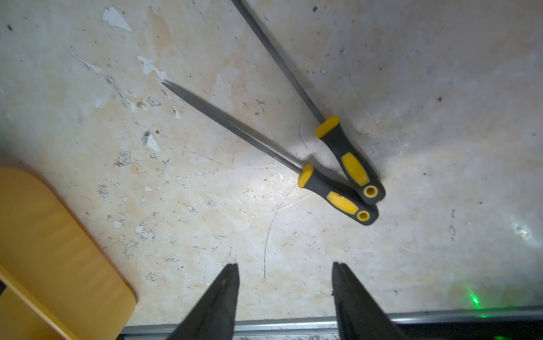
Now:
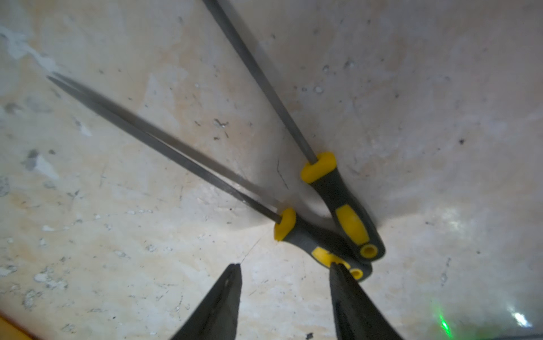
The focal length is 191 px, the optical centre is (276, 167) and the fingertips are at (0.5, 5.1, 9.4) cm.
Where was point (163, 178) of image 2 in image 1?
[222, 146]
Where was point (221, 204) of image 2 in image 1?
[260, 165]
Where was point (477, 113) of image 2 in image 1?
[447, 75]
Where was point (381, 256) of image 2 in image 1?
[383, 197]
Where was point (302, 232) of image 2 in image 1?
[318, 181]
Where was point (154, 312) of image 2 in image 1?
[211, 263]
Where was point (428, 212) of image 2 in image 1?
[424, 163]
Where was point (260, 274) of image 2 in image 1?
[289, 226]
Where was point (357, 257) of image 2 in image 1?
[362, 198]
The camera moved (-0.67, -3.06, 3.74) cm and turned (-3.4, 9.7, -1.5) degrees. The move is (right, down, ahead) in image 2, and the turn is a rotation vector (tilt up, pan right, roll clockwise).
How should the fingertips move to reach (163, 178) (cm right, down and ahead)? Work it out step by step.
Match in image 1: (222, 146)
Lens distortion: small
With the camera's turn undone = (222, 146) rotated by (3.4, -9.7, 1.5) degrees = (185, 131)
Parallax in y = 131 - 178 = -47 px
Pixels from centre = 131 - 167 = -36 px
Depth = (focal length * move down - pixels from centre * move ahead) / parallax = (191 * (-3.06) - (-36) * 3.74) / (-47) = (-584.46 - (-134.64)) / (-47) = -449.82 / (-47) = 9.6 cm
Right of the camera = (x - centre x) * depth / focal length = (163 - 276) * 9.6 / 191 = -5.7 cm
Down from the camera = (y - centre y) * depth / focal length = (178 - 167) * 9.6 / 191 = 0.6 cm
From the fingertips = (right, down, depth) - fingertips = (-5.7, 0.6, 9.6) - (0.5, 5.1, 9.4) = (-6.2, -4.5, 0.2) cm
If I closed now, would that point be between the fingertips? no
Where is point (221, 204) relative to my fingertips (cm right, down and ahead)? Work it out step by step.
Match in image 1: (260, 165)
Lens distortion: small
With the camera's turn undone = (260, 165) rotated by (3.4, -9.7, 1.5) degrees = (227, 153)
Parallax in y = 153 - 204 = -51 px
Pixels from centre = 153 - 167 = -14 px
Depth = (focal length * move down - pixels from centre * move ahead) / parallax = (191 * (-3.06) - (-14) * 3.74) / (-51) = (-584.46 - (-52.36)) / (-51) = -532.1 / (-51) = 10.4 cm
Right of the camera = (x - centre x) * depth / focal length = (221 - 276) * 10.4 / 191 = -3.0 cm
Down from the camera = (y - centre y) * depth / focal length = (204 - 167) * 10.4 / 191 = 2.0 cm
From the fingertips = (right, down, depth) - fingertips = (-3.0, 2.0, 10.4) - (0.5, 5.1, 9.4) = (-3.5, -3.1, 1.0) cm
If I closed now, would that point be between the fingertips? no
